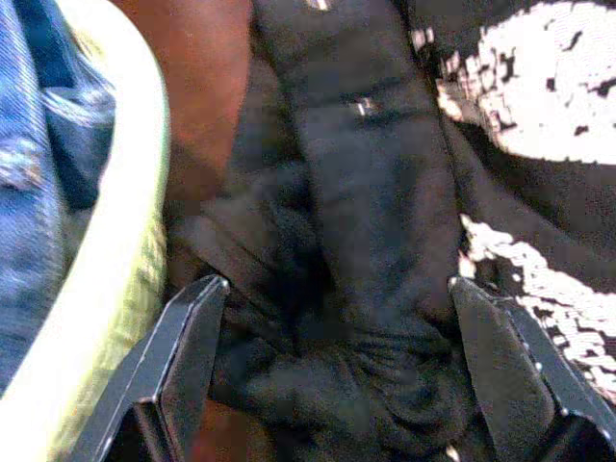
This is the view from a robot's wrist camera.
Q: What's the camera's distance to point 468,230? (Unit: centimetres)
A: About 12 centimetres.
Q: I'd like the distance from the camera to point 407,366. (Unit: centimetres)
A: About 10 centimetres.
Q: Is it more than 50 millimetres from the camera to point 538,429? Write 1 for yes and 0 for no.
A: 1
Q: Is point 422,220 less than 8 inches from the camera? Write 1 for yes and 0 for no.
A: 1
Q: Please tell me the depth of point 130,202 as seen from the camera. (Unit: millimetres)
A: About 98 millimetres.
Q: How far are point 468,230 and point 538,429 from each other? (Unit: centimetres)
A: About 7 centimetres.
